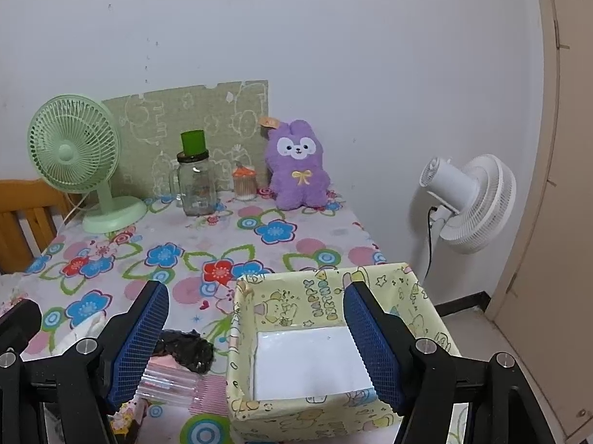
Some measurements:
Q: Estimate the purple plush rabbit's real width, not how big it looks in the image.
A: around 0.119m
